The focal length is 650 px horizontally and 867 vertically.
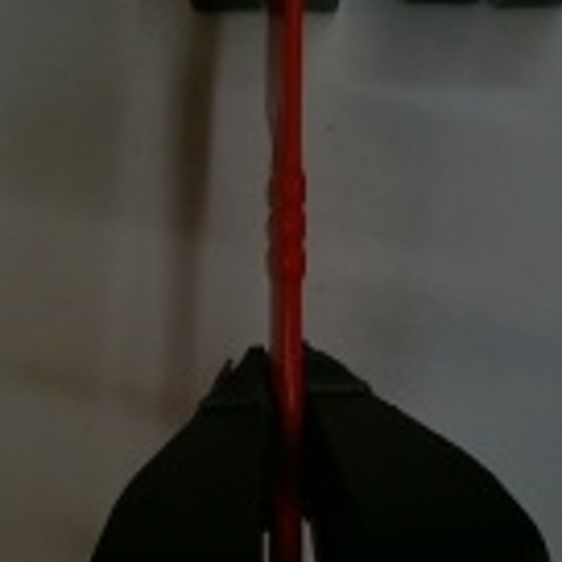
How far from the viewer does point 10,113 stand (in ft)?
0.656

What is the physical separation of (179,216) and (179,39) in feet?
0.133

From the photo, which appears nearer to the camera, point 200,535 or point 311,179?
point 200,535

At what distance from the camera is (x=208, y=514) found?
8.0 cm

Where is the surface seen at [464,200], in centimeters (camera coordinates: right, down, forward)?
(5.5, -1.8, 19.7)

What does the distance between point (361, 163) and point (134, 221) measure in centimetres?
7.1

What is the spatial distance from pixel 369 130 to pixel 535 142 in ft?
0.161

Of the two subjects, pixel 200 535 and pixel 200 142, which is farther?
pixel 200 142

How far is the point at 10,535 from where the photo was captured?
0.203m

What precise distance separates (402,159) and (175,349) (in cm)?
8.2

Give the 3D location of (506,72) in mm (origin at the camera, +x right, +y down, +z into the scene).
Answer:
(67, -46, 196)

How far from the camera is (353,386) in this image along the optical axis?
113 millimetres

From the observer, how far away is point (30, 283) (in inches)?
7.91

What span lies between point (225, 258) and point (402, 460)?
0.383 feet

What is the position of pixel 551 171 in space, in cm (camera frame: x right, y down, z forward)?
(8.0, -2.4, 19.6)

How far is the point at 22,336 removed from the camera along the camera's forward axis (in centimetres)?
20.1

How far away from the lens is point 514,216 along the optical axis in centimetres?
19.7

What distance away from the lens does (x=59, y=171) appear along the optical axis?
20.0 centimetres

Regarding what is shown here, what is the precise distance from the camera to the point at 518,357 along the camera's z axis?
0.648 ft
